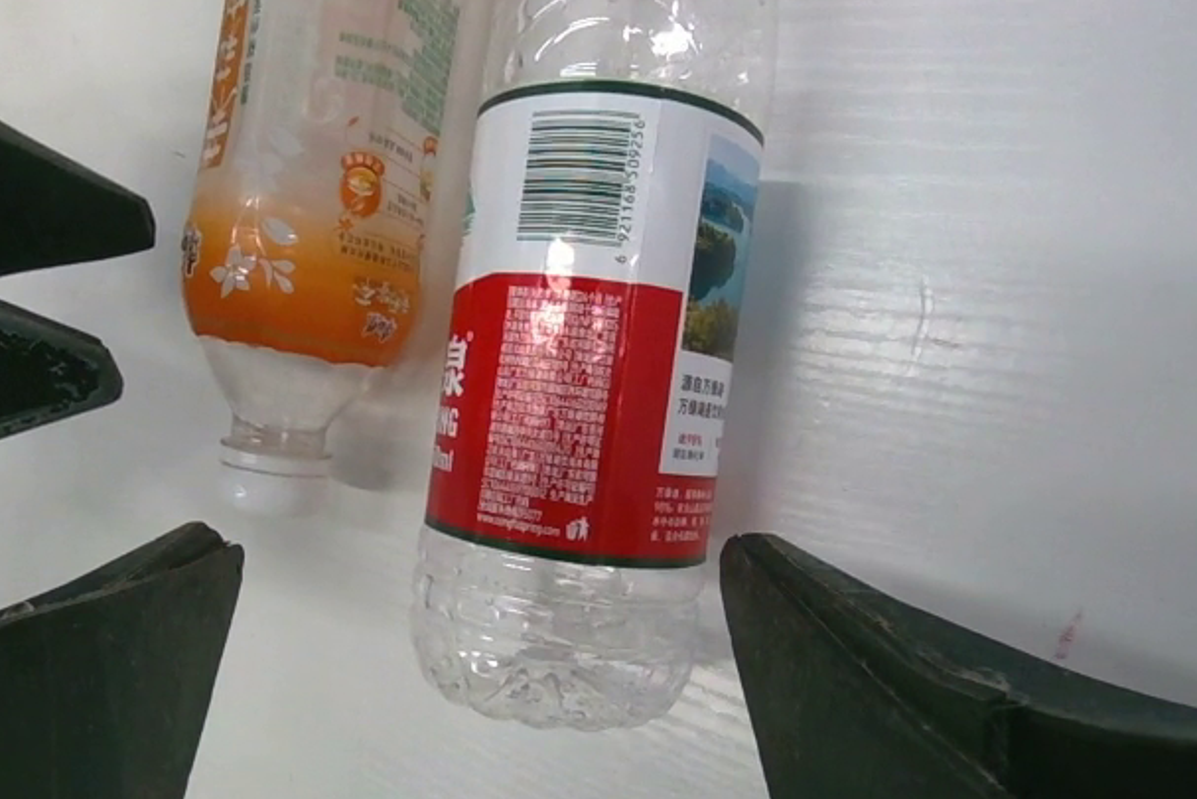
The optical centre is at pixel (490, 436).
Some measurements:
The camera defines the axes x right, y down, z forward. What's the position of the red label relative to it in mm? Answer: 12, 10, 163
Where in 3D space is the tall orange tea bottle, relative to the camera? Use the camera axes x right, y down, z forward and give the answer in mm. Answer: -37, -97, 206
